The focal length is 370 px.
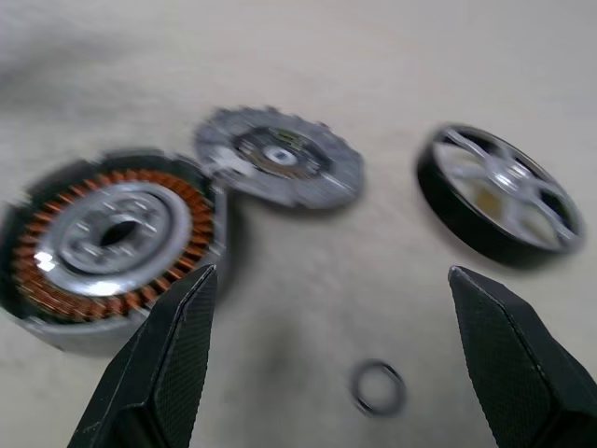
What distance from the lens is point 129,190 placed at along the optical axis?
15.6 centimetres

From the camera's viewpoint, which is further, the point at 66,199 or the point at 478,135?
the point at 478,135

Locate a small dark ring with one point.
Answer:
(377, 386)

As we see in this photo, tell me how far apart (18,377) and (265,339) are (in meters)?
0.087

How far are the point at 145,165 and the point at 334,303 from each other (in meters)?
0.107

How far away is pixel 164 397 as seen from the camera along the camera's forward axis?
64 mm

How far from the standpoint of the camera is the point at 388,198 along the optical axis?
205 mm

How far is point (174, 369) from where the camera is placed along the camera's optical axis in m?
0.068

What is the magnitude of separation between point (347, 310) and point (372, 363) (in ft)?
0.079

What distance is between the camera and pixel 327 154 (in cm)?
20.5

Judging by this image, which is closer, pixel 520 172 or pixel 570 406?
pixel 570 406

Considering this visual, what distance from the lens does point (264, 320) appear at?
0.149 meters

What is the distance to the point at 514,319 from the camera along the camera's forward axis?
0.074m

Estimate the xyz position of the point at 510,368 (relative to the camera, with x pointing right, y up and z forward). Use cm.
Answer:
(4.3, -2.9, 7.2)

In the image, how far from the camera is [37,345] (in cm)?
13.6

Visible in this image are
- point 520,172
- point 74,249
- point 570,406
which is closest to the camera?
point 570,406

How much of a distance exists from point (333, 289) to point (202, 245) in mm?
60

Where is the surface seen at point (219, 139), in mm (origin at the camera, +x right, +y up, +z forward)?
(-39, 44, 190)
